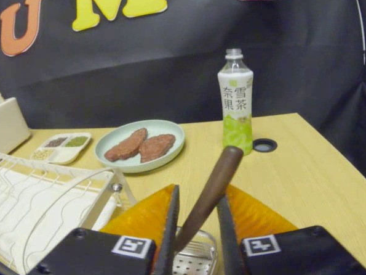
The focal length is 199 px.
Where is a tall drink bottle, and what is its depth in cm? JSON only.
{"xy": [236, 105], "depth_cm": 31.4}
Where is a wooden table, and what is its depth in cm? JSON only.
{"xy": [264, 145], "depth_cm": 36.5}
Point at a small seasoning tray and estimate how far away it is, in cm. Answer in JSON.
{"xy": [62, 146], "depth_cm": 41.9}
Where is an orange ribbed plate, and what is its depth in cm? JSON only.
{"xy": [257, 218], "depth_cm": 9.2}
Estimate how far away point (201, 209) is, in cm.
11.6
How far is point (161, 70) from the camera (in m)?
0.590
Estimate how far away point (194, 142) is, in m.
0.425
